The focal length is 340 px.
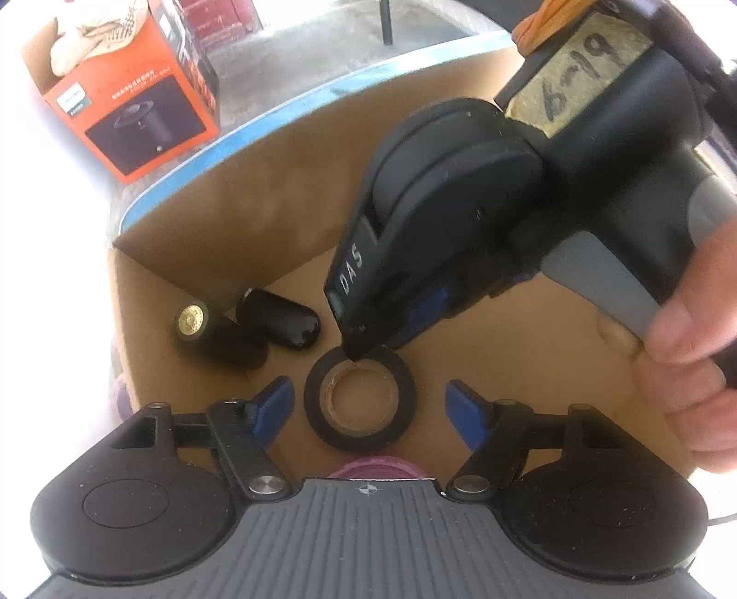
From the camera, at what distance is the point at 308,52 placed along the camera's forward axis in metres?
1.044

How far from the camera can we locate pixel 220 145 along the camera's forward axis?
11.65 inches

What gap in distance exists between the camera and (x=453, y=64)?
5.94 inches

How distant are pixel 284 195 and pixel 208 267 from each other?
64 mm

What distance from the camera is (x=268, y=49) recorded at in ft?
3.594

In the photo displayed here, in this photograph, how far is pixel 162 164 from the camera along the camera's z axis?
928 millimetres

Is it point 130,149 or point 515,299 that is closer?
point 515,299

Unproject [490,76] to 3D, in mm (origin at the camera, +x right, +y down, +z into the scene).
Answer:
(71, -144, 167)

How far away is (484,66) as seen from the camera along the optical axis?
6.25 inches

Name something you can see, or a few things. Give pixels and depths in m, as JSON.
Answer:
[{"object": "cardboard box", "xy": [240, 212], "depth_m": 0.172}, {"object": "brass end cap", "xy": [191, 320], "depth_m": 0.154}, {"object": "black tape roll", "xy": [360, 401], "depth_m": 0.200}]

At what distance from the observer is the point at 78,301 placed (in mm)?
646

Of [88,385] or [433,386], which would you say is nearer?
[433,386]

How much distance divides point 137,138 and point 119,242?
102.6 centimetres

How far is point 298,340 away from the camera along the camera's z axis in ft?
0.696

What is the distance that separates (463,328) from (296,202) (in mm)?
126

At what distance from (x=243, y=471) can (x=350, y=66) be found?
4.172ft

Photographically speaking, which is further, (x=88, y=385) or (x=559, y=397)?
(x=88, y=385)

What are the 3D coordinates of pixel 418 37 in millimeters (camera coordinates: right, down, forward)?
(165, -1055, 1009)
